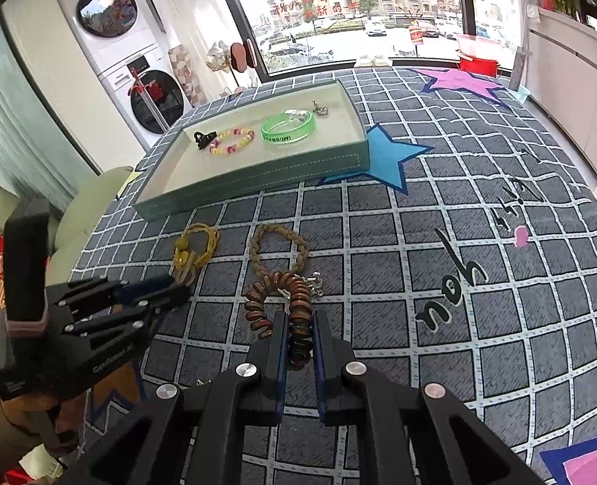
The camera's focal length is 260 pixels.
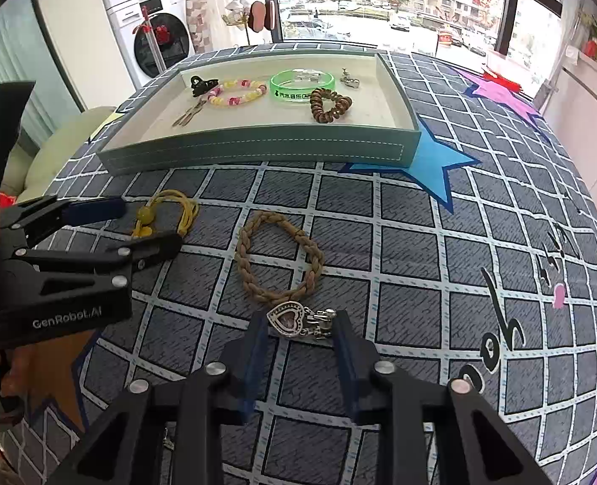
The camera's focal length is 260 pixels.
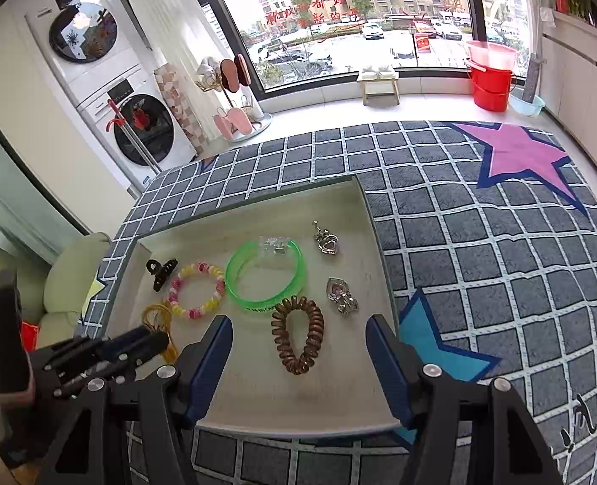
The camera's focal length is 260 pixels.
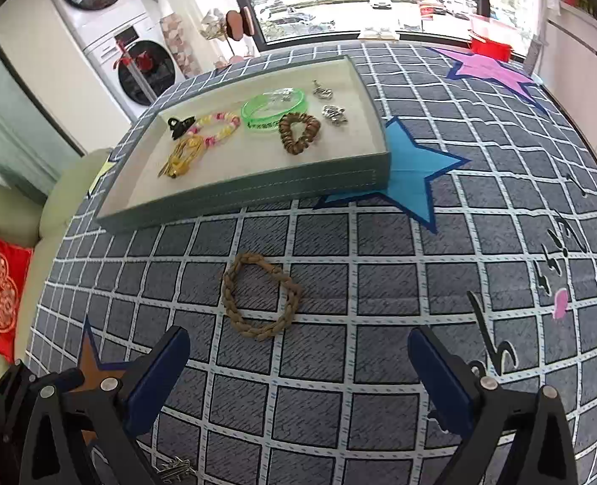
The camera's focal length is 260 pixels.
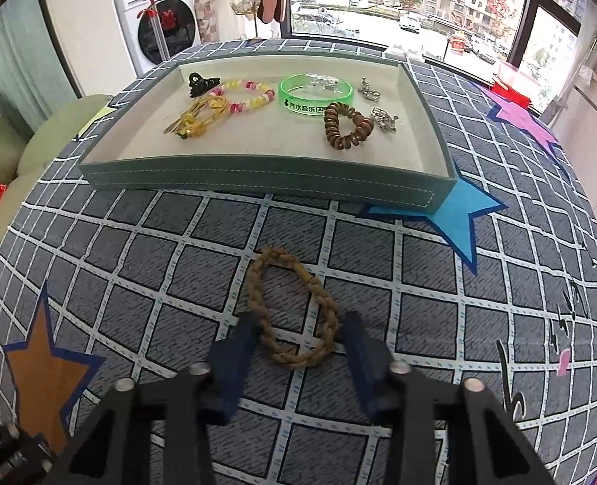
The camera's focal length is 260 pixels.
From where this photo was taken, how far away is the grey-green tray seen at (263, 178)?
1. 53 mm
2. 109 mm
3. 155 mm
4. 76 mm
3
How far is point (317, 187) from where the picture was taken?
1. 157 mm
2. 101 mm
1
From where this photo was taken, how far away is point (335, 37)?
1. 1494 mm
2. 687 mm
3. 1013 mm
1
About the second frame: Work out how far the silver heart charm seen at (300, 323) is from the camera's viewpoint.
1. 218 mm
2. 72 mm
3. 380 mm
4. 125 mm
4
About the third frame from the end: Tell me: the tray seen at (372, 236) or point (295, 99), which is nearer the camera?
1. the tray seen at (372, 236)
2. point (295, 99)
1
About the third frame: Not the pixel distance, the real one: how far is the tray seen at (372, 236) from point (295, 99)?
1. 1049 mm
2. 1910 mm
2
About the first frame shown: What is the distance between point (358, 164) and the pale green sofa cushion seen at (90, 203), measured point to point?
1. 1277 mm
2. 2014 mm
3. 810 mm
3
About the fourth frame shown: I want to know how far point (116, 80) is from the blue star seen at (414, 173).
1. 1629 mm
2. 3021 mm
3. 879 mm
1
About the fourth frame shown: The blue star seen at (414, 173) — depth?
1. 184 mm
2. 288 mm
1
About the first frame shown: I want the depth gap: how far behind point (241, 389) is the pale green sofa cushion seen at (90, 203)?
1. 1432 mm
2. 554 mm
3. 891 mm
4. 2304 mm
2
